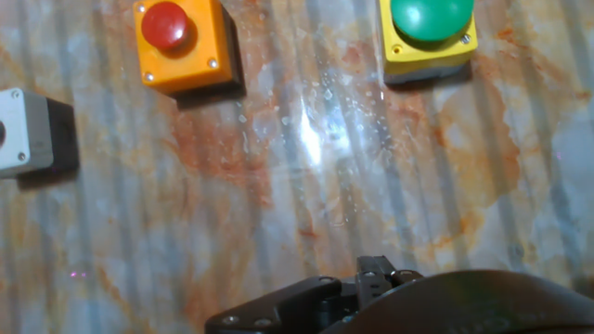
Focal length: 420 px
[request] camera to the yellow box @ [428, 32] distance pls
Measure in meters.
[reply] 0.312 meters.
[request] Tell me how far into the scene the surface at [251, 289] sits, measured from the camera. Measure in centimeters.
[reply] It's roughly 40.4 centimeters from the lens.
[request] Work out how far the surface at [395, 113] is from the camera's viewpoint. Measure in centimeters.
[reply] That's 39.7 centimeters.
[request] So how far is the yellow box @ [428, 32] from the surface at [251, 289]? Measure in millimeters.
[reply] Around 276 millimeters.
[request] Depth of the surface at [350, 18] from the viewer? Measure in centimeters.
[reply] It's roughly 41.1 centimeters from the lens.
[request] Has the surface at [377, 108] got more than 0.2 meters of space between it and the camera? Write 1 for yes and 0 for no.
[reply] 1
